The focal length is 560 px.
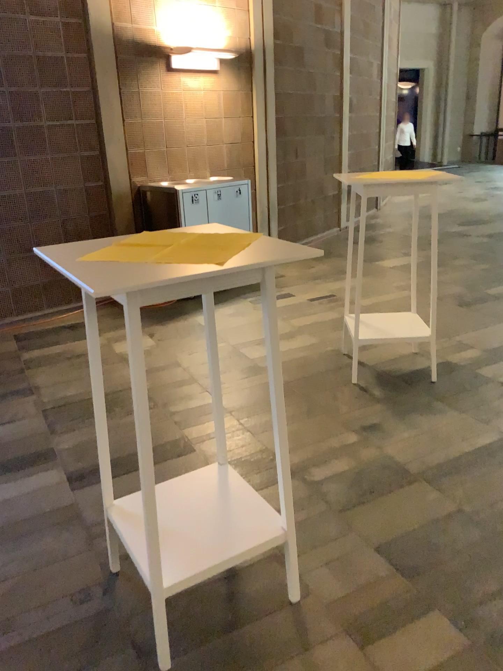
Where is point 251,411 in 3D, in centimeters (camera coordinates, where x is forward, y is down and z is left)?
(313, 44, 1)

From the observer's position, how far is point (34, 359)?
13.1 ft

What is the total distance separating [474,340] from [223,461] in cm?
253

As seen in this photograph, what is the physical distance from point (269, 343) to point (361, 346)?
80.1 inches

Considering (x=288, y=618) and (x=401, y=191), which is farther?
(x=401, y=191)

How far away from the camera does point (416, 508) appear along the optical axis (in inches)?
89.4

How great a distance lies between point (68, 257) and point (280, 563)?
1318 mm

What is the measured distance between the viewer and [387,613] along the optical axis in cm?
179

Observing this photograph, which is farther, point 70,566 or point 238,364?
point 238,364

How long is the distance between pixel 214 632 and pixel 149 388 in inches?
74.5

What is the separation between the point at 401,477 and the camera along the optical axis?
97.4 inches

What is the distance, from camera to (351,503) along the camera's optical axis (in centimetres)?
232

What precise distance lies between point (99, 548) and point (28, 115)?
3.69 metres

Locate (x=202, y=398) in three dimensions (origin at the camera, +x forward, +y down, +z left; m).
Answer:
(3.26, 0.38, 0.30)

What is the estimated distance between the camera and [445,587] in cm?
188

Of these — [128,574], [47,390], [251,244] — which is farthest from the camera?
[47,390]

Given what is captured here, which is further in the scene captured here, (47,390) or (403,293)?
(403,293)

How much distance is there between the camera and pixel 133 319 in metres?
1.29

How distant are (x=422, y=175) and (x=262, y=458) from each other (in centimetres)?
171

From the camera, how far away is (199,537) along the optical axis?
5.71ft

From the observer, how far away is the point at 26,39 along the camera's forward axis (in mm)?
4379

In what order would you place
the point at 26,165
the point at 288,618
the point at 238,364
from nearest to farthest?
the point at 288,618
the point at 238,364
the point at 26,165

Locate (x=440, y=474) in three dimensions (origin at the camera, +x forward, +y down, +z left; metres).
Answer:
(2.47, 0.62, -0.83)
